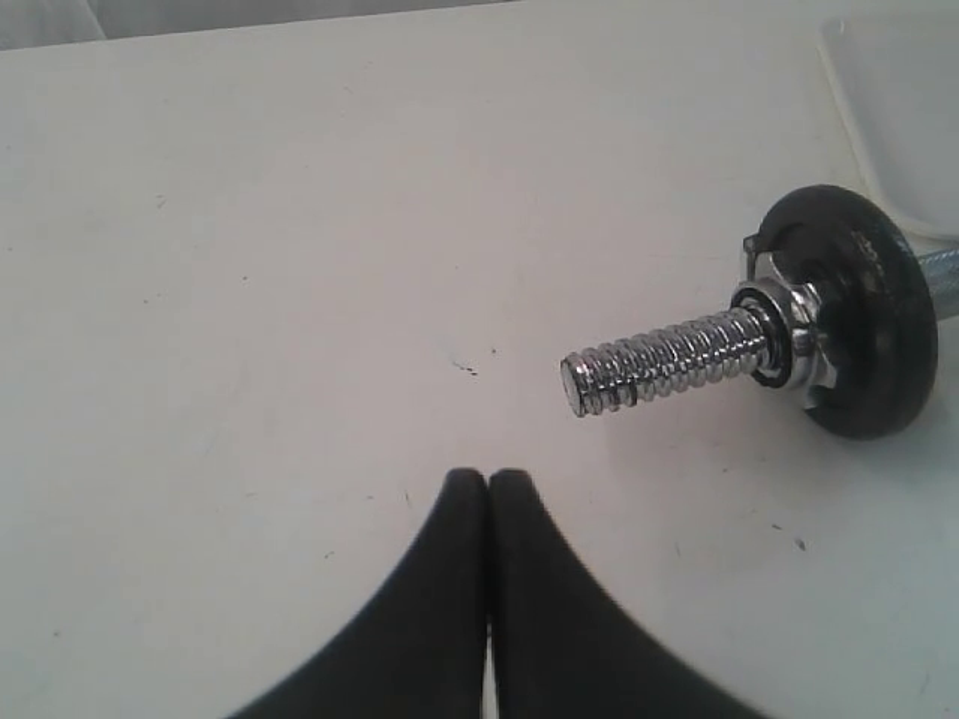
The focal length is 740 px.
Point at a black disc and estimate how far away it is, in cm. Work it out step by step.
Pixel: (833, 240)
Edge pixels: (817, 186), (893, 431)
Size in the image = √((893 − 817)² + (431 − 186)²) = 257 px
Actual size ≈ 8.6 cm
Depth = focal length × actual size ÷ size in the image = 740 × 8.6 ÷ 257 = 24.8 cm
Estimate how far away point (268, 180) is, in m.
0.48
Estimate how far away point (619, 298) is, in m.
0.35
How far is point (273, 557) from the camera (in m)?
0.27
